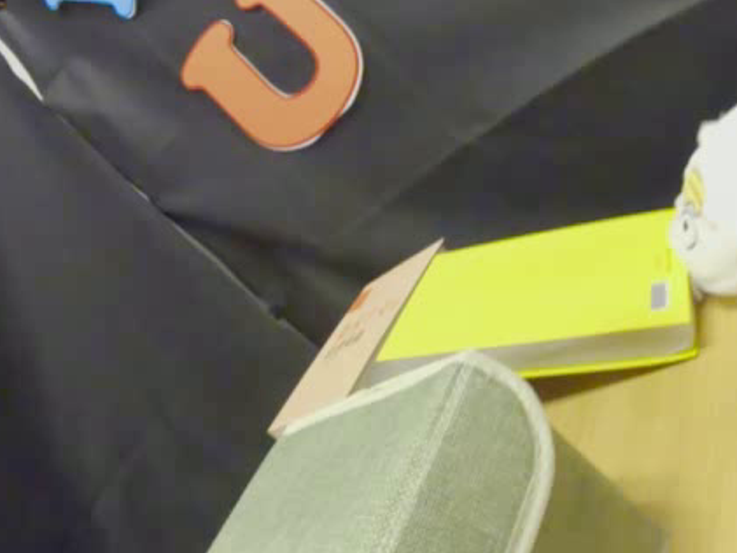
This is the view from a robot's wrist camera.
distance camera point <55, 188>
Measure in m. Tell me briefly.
Point <55, 188> appears at a camera distance of 0.988 metres.
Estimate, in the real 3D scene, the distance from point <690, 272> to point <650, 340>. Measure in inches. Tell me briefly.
The 3D distance between point <690, 272> and point <650, 340> comes to 2.6 inches.
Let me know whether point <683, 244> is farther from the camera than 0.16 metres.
Yes.
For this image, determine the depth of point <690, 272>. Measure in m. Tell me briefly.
The camera is separated from point <690, 272> by 0.354 metres.
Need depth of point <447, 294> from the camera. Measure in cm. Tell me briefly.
Point <447, 294> has a depth from the camera of 51.6 centimetres.
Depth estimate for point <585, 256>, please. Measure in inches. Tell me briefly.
Point <585, 256> sits 17.8 inches from the camera.
